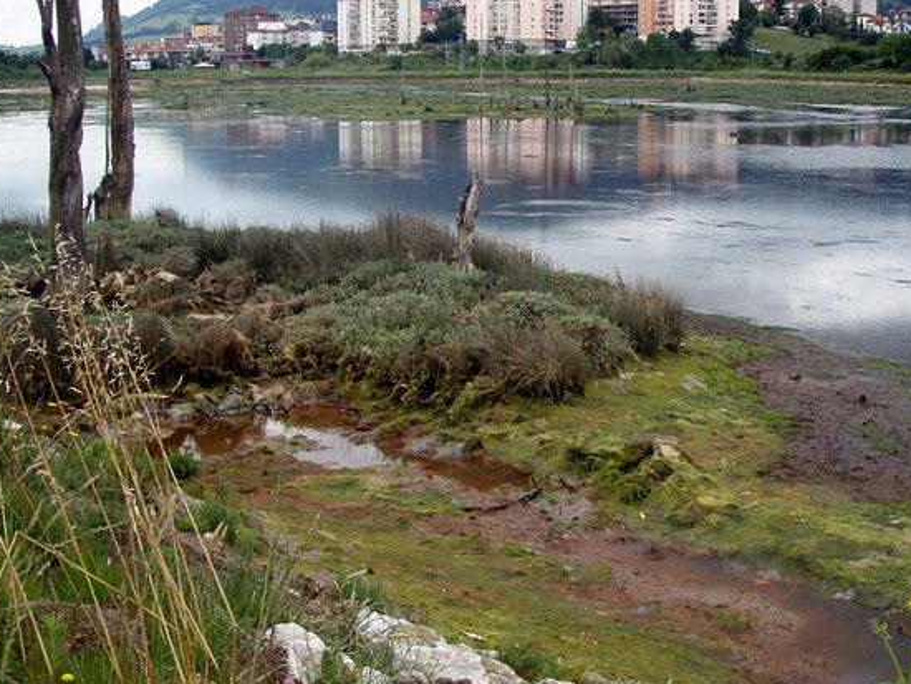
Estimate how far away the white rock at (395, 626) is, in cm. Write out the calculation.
Endpoints: (356, 617), (444, 642)
True size ≈ 36.4 cm
Size in the image = √((444 − 356)² + (642 − 617)²) = 91 px
Focal length ≈ 1250 px
Distance = focal length × true size / size in the image = 1250 × 36.4 / 91 = 500.0 cm
